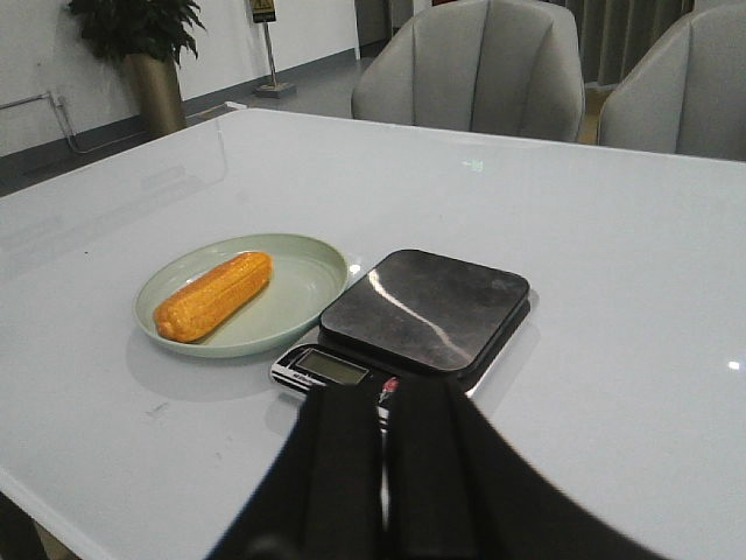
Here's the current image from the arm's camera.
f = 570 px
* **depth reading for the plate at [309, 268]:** 23.2 inches
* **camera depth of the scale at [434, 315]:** 17.7 inches
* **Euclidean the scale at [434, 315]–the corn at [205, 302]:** 7.8 inches
